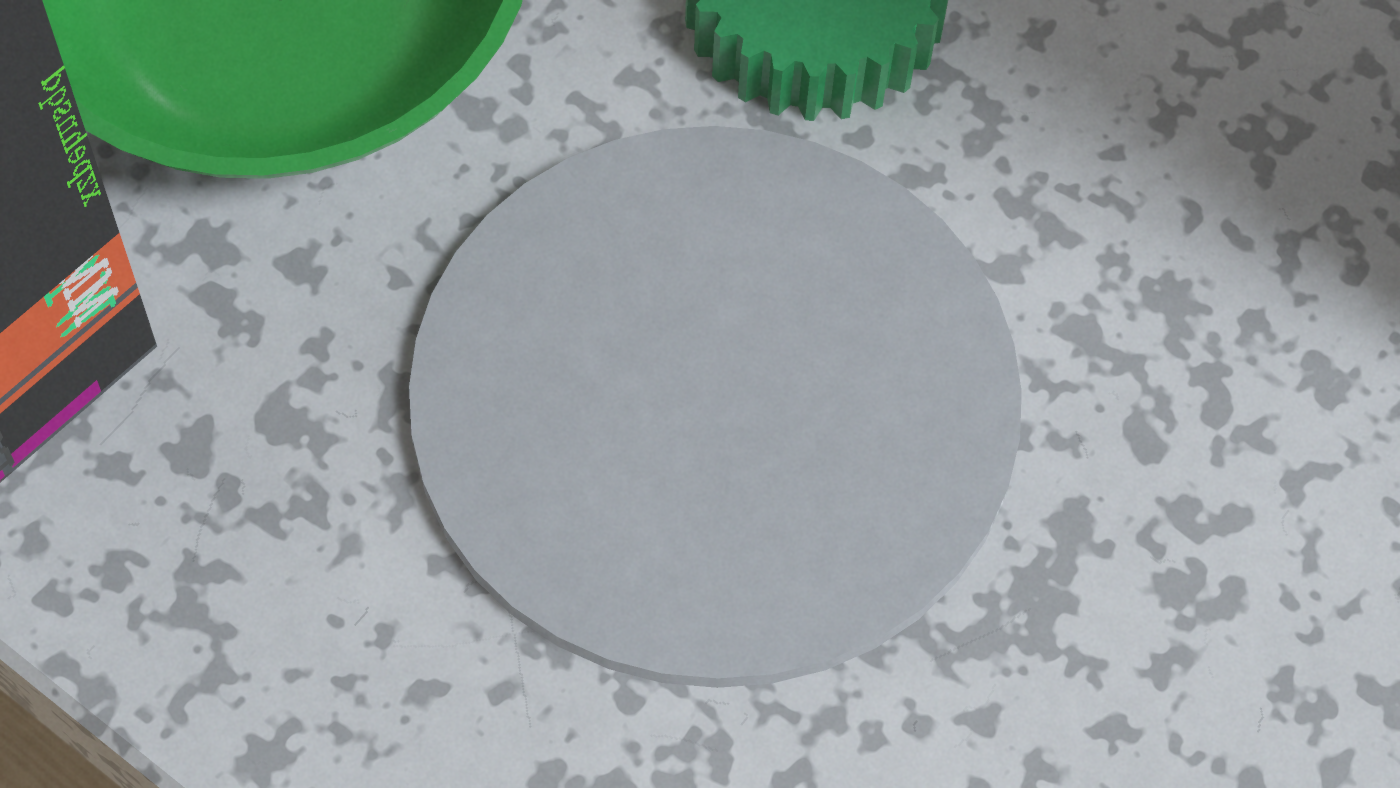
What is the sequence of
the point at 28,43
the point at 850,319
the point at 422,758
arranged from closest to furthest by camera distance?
the point at 28,43 → the point at 422,758 → the point at 850,319

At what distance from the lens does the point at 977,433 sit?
0.426m

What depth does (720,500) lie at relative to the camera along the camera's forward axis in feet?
1.377

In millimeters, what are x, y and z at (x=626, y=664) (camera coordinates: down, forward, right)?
(39, 408, -11)

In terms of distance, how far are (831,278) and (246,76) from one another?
10.0cm

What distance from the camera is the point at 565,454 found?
1.386 feet

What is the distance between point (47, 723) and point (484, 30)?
4.99 inches

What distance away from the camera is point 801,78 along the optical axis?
44.7 centimetres

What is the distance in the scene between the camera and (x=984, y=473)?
0.423m

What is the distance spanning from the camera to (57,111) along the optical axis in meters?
0.366

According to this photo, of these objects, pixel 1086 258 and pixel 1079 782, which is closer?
pixel 1079 782

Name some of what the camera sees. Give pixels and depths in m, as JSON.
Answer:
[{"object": "coaster", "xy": [715, 406], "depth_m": 0.426}]

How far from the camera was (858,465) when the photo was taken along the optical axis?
423 millimetres

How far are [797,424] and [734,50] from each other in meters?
0.065

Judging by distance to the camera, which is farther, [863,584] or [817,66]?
[817,66]

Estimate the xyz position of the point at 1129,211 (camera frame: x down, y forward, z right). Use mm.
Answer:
(-29, 448, 69)

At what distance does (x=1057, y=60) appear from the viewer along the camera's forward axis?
1.509 ft

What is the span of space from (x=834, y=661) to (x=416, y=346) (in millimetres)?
81
